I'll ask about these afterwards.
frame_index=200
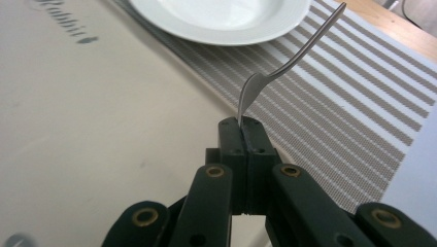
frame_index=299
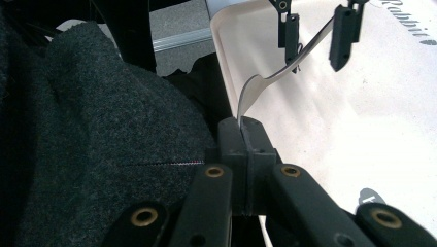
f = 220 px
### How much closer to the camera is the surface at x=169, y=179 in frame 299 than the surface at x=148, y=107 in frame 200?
2.9 centimetres

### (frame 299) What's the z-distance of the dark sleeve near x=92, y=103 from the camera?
19.3 centimetres

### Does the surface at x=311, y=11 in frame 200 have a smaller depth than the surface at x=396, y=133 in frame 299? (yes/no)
no

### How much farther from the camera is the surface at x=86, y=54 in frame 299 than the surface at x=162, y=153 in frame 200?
3.0 centimetres

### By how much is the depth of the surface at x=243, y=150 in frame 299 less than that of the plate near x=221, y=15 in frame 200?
17.8 centimetres

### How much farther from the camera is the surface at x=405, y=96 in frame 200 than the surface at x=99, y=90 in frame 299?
4.7 centimetres

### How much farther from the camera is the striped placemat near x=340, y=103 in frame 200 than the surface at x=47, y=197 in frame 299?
5.7 centimetres

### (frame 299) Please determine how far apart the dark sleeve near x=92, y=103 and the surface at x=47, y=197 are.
8.1 centimetres

